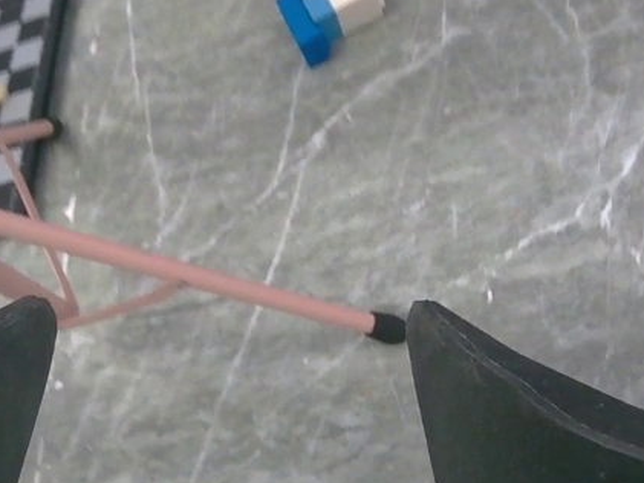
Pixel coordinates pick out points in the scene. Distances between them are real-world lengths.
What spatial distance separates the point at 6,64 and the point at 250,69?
277mm

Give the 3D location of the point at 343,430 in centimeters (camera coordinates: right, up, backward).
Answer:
(1.2, -12.1, -43.4)

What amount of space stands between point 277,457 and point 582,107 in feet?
1.059

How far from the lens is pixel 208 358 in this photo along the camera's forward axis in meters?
0.481

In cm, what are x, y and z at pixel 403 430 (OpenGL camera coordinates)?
(4.9, -11.8, -42.4)

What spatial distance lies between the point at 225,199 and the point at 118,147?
0.135 meters

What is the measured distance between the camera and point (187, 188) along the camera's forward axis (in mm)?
555

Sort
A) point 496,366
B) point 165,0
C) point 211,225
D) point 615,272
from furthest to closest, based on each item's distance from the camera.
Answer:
point 165,0 > point 211,225 > point 615,272 > point 496,366

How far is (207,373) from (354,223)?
0.153 meters

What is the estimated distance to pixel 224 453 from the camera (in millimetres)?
447

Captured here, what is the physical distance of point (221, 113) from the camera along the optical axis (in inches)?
22.85

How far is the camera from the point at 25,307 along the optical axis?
0.130m

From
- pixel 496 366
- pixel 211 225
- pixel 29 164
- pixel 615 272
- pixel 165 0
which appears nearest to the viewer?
pixel 496 366

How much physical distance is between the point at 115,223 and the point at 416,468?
1.039ft

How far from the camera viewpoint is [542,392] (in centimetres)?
9.5

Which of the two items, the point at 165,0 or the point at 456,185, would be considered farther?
the point at 165,0

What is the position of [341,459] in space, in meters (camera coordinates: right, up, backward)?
(0.011, -0.138, -0.426)

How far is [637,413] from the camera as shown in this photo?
8.9 cm

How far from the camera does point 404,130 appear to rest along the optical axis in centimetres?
52.1

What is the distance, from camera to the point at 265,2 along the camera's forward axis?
62.6cm

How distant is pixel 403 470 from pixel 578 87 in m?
0.296

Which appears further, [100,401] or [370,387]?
[100,401]
